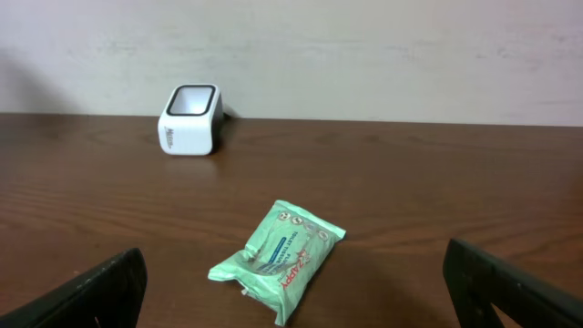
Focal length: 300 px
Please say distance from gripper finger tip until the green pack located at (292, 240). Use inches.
7.6
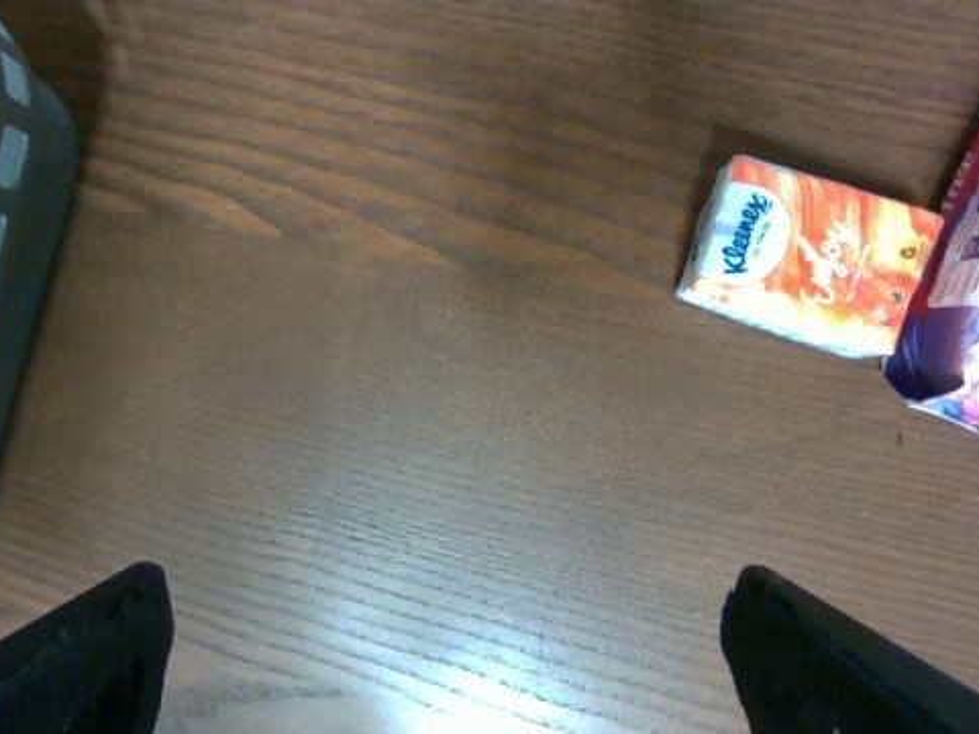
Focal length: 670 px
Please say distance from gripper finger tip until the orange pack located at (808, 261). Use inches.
7.8
